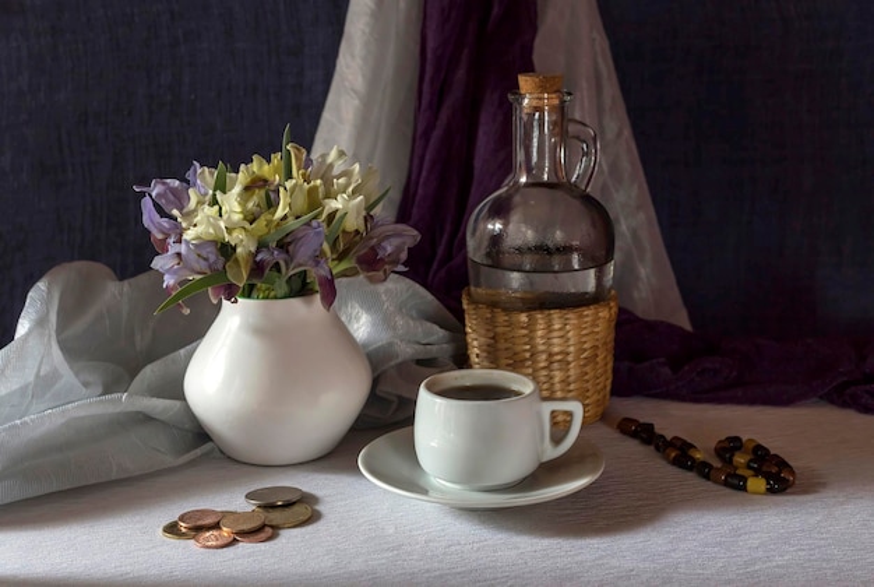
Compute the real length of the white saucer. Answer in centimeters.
It comes to about 11.7cm.
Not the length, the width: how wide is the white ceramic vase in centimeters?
Roughly 9.5cm.
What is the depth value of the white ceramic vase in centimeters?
93.4cm or so.
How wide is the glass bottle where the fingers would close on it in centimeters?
I'd estimate 7.3cm.
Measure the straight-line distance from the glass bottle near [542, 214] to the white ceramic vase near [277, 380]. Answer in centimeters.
~17.7cm
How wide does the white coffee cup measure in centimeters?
My estimate is 8.0cm.
